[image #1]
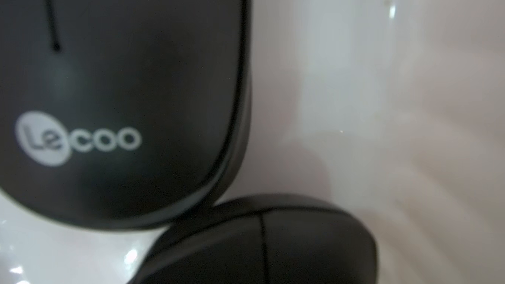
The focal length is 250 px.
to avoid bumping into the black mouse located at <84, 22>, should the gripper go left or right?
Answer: right
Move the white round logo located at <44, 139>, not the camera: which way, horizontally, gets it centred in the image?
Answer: right
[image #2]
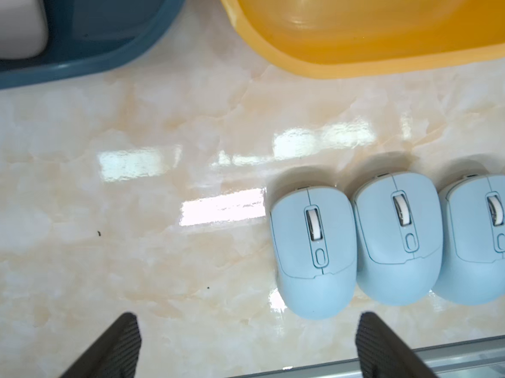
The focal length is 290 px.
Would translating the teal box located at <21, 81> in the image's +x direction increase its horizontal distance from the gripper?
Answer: No
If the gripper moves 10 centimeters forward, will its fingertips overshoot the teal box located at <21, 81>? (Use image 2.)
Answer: Yes
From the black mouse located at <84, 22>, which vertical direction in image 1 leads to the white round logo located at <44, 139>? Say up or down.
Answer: down
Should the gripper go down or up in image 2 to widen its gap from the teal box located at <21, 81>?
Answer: down
